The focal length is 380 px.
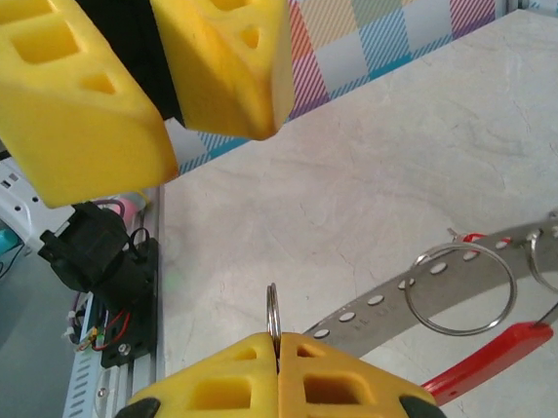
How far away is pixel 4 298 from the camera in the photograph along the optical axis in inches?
24.88

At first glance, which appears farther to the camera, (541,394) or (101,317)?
(101,317)

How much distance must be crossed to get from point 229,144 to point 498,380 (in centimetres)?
60.0

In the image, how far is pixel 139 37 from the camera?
0.126 metres

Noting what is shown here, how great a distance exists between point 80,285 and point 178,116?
355 mm

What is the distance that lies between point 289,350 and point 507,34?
73.4cm

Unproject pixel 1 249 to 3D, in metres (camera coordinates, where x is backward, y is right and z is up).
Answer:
(-0.740, -0.549, -0.081)

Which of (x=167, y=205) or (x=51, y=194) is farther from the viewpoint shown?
(x=167, y=205)

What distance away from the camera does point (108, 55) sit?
0.235 ft

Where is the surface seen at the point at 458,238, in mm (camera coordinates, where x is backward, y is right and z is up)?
(-392, 182, -30)

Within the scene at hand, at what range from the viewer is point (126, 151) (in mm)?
70

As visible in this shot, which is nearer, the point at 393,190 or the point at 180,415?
the point at 180,415

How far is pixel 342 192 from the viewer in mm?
508

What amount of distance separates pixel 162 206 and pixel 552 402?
1.871 feet

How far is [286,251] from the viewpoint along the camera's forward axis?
470 mm

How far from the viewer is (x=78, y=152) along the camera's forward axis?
2.79 inches

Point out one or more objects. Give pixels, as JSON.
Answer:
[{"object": "perforated metal strip", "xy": [404, 294]}, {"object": "keyring", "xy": [272, 319]}]

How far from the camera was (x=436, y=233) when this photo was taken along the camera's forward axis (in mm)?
407
